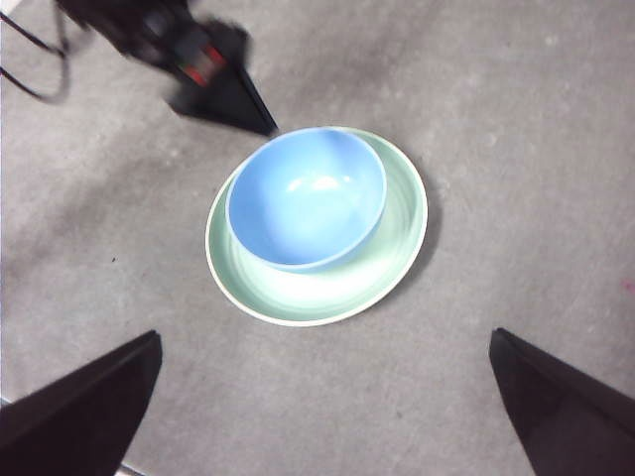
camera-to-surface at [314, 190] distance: 17 inches.
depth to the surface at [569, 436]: 4 inches.
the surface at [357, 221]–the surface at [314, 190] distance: 2 inches.
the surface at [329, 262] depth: 13 inches.
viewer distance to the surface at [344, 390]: 14 inches.
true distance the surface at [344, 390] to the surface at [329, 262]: 4 inches.
